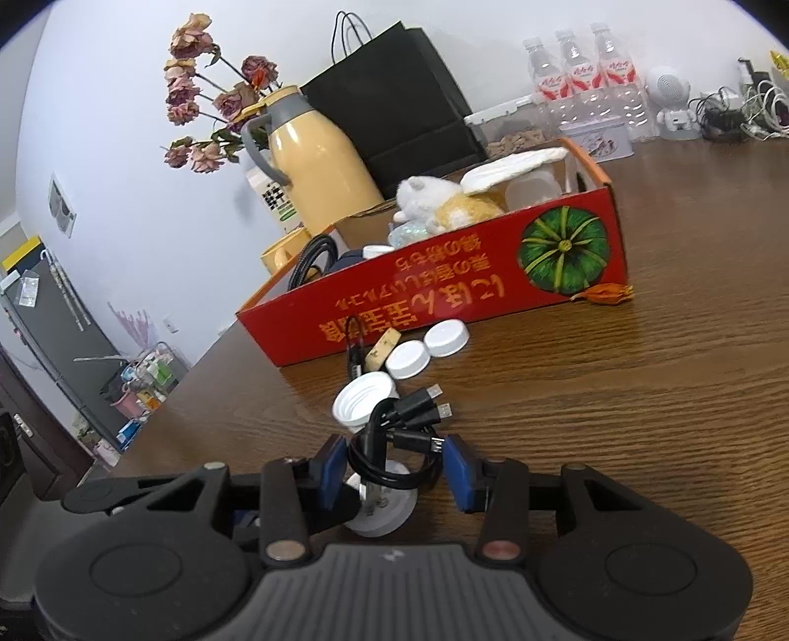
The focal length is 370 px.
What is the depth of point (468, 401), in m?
0.202
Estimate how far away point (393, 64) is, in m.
0.460
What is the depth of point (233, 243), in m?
1.035
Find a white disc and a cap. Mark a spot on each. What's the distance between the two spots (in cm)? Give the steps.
White disc: at (393, 513), depth ≈ 14.0 cm
Cap: at (445, 339), depth ≈ 24.3 cm
Gap in the image plane ≈ 8.2 cm
Depth gap = 24.3 − 14.0 = 10.3 cm
Total distance = √(gap in the image plane² + depth gap²) = √(8.2² + 10.3²) = 13.2 cm
